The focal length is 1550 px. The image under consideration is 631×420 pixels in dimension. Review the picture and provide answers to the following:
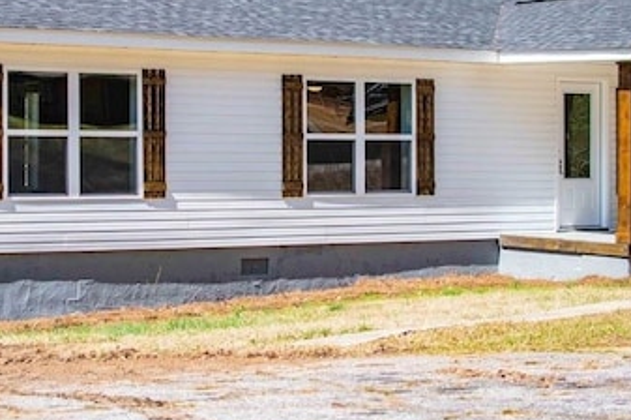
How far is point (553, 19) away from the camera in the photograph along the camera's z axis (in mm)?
20579

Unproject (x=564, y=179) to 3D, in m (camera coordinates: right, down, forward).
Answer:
(3.35, -0.42, 20.92)

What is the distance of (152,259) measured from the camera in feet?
58.7

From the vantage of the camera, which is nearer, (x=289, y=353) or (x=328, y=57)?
(x=289, y=353)

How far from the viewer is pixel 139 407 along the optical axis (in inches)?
396

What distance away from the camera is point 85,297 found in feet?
57.1

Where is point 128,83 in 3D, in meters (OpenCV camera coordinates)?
(-2.14, -1.44, 17.59)

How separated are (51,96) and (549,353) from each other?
684 centimetres

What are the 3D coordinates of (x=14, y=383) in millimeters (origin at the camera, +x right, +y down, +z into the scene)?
(-2244, 1290, 11488)

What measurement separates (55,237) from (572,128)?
7.59 metres

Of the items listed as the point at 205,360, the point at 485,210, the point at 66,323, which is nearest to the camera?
the point at 205,360

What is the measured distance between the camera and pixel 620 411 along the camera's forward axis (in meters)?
9.82

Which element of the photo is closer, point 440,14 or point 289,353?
point 289,353

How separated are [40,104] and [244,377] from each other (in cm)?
640

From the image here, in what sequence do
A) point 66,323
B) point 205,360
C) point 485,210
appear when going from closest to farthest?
point 205,360 < point 66,323 < point 485,210

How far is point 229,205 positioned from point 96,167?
1.77m

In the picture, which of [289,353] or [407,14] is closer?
[289,353]

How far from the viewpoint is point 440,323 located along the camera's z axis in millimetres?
15262

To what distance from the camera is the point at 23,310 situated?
1699 cm

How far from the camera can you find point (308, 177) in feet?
62.1

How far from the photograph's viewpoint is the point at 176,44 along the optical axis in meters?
17.3

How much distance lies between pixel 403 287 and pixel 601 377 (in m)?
7.84

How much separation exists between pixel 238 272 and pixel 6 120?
11.6 ft
